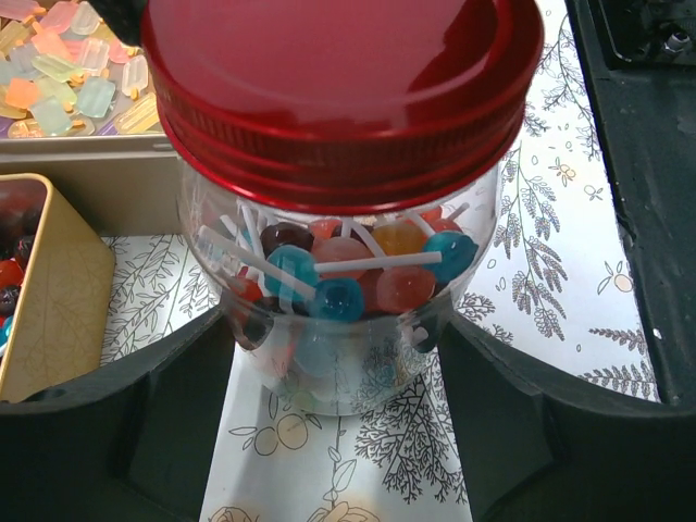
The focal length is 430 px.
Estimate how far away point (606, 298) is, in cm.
18.3
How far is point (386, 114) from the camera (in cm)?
5.2
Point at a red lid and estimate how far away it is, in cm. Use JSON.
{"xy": [312, 106], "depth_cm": 5.3}
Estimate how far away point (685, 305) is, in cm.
18.5
